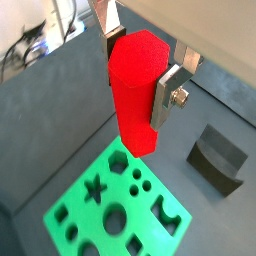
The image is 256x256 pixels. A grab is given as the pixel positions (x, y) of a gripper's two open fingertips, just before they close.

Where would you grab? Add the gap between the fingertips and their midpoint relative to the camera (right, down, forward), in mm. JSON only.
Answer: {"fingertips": [[201, 177], [209, 155]], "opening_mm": 59, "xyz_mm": [211, 73, 406]}

